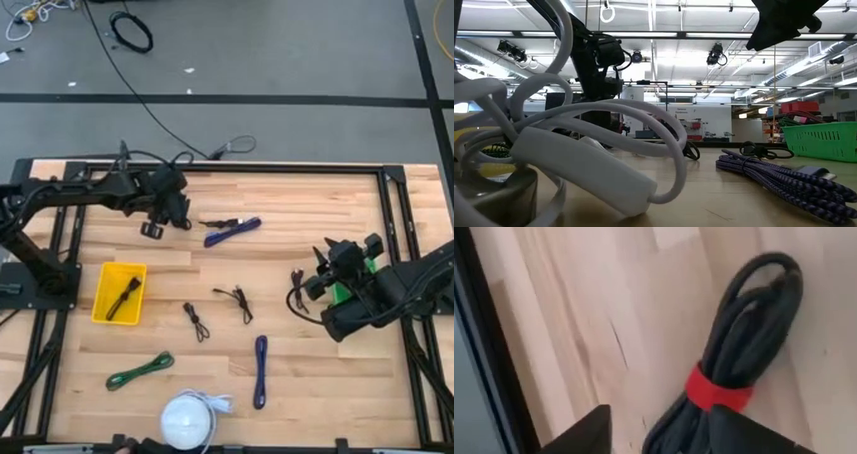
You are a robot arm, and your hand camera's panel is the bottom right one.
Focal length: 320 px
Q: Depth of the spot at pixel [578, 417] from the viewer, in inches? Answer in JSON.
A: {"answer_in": 8.2}
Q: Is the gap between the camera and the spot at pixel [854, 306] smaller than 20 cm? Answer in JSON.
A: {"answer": true}
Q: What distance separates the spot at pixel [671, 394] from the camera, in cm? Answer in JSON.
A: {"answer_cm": 17.8}
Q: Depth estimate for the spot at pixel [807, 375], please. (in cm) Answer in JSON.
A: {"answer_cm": 14.8}
